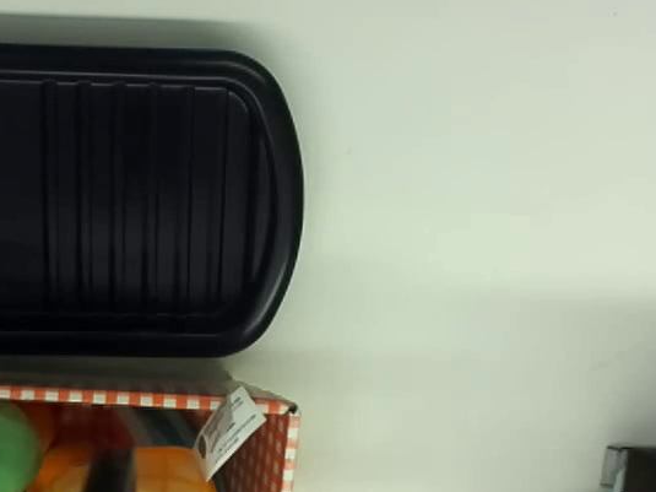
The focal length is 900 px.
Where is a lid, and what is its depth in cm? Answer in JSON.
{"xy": [41, 196], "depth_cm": 46.6}
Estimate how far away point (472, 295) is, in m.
0.497
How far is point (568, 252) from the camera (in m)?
0.492
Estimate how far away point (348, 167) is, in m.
0.473
